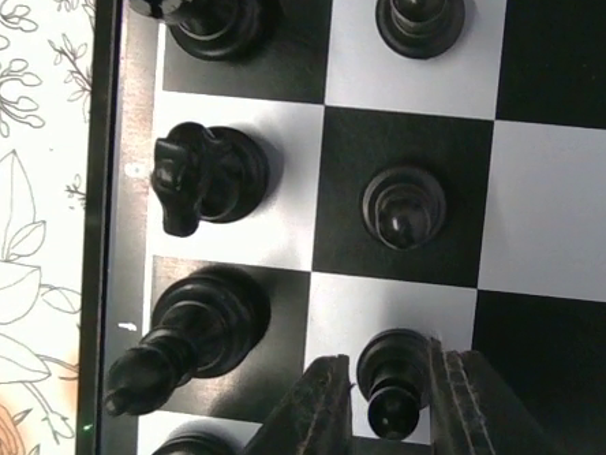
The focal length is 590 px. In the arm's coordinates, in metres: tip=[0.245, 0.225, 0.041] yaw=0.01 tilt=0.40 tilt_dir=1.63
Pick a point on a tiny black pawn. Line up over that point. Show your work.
Tiny black pawn: at (389, 365)
Going straight down, the gripper lands at: (402, 379)
Gap right in the picture ≈ -0.003 m
Gap up in the picture ≈ 0.000 m
Picture right, in the arm's axes = (cos(yaw), sin(yaw)) = (cos(0.01), sin(0.01)) = (1.000, 0.010)
Picture up, in the arm's axes = (-sin(yaw), cos(yaw)) = (-0.010, 1.000)
Move = gap right · picture right + gap up · picture up = -0.003 · (1.000, 0.010) + 0.000 · (-0.010, 1.000) = (-0.003, 0.000) m
Target = tip + move = (0.245, 0.225) + (-0.003, 0.000) = (0.242, 0.225) m
Length of the move = √((-0.003)² + 0.000²) = 0.003 m
Lined up already (within 0.02 m)? 0.003 < 0.02, so yes
